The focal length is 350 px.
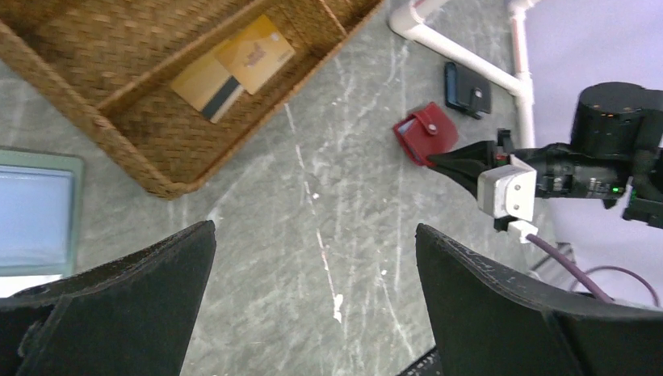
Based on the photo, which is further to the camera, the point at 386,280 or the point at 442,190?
the point at 442,190

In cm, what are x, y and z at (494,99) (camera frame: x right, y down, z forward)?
(31.6, -17.2, 67.5)

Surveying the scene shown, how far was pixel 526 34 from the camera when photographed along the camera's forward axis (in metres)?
0.786

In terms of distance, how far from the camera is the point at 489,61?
68.2 cm

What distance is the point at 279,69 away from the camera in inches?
15.53

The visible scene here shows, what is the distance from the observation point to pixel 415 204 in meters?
0.510

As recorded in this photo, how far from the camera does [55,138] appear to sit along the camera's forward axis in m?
0.271

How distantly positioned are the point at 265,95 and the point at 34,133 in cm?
20.5

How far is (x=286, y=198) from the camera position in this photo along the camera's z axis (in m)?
0.387

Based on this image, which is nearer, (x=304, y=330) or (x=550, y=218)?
(x=304, y=330)

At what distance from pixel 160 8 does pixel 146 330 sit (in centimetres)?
33.3

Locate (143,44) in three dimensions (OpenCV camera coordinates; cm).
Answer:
(-17.2, -13.2, 31.5)

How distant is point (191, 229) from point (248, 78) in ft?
0.906

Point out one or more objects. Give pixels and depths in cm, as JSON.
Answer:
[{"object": "black wallet", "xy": [468, 88], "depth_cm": 59.0}, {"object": "wicker basket", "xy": [160, 183], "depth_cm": 26.2}]

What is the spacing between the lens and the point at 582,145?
1.136 ft

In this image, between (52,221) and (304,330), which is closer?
(52,221)

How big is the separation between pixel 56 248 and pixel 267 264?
18.1 cm

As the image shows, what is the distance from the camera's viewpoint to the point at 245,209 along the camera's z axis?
0.359 meters
